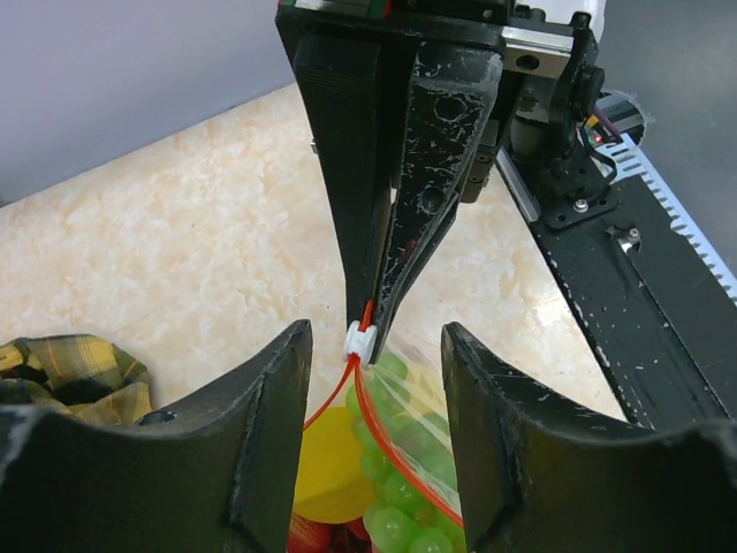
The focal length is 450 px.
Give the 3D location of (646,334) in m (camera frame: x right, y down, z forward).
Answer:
(0.229, 0.048, 0.375)

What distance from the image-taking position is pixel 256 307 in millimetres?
484

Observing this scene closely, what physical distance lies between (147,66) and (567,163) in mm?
538

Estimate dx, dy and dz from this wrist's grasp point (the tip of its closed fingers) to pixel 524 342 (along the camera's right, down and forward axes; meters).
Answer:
(0.133, 0.039, 0.251)

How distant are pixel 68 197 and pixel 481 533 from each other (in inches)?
28.71

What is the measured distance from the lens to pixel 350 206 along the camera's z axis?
0.483 feet

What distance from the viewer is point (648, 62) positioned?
48.5cm

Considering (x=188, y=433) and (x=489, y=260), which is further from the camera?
(x=489, y=260)

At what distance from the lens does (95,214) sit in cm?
60.6

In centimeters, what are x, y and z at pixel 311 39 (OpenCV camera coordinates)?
(-1.6, -6.0, 11.2)

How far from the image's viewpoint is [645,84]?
474mm

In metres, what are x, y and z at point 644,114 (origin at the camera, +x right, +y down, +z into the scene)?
(0.278, -0.167, 0.459)

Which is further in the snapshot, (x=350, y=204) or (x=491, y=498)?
(x=350, y=204)

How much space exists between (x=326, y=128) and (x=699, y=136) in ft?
1.517

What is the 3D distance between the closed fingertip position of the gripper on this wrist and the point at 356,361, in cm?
2.0

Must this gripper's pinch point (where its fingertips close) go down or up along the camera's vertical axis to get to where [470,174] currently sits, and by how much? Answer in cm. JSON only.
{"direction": "up", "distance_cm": 5.9}

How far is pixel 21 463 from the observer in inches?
1.35

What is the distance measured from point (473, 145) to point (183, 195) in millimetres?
538

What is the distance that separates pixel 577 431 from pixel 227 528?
0.185ft

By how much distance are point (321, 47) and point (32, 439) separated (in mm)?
105

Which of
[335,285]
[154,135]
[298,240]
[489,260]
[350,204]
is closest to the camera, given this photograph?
[350,204]

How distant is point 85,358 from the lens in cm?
44.8

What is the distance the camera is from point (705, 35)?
47.9 centimetres

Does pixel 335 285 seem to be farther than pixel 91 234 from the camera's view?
No

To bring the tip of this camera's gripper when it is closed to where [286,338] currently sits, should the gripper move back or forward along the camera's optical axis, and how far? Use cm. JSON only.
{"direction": "back", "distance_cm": 2.0}

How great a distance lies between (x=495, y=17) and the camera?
115 mm

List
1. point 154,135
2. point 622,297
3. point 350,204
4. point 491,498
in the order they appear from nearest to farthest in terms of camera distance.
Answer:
point 491,498
point 350,204
point 622,297
point 154,135
